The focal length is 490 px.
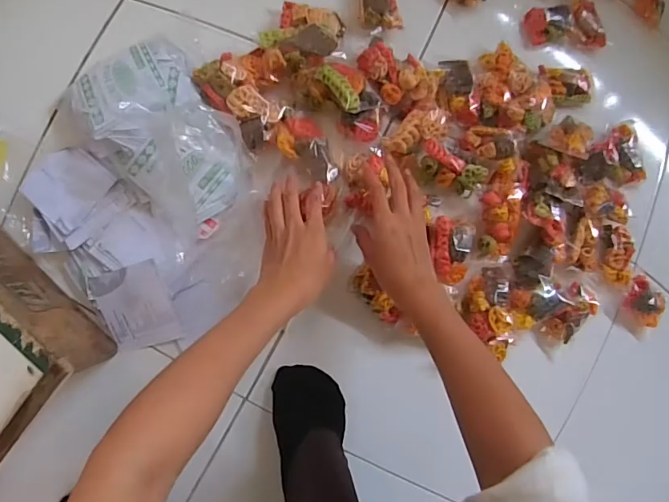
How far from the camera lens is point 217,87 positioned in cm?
52.9

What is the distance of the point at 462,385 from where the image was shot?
1.218 feet

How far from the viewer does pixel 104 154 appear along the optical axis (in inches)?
21.12

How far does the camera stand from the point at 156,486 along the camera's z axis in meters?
0.257

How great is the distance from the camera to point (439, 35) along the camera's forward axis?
0.603 m

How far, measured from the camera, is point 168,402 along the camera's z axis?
0.285 meters

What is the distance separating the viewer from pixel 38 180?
53.1 centimetres

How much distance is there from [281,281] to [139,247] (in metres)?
0.204

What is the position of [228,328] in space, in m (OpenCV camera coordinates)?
(-0.081, 0.060, 0.369)

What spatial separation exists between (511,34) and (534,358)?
16.86 inches

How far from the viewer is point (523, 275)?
56.7 cm

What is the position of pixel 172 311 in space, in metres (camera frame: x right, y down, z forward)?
(-0.186, 0.070, 0.543)

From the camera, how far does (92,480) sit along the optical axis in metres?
0.237

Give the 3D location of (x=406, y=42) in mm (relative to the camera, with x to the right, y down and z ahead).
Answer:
(101, -264, 585)
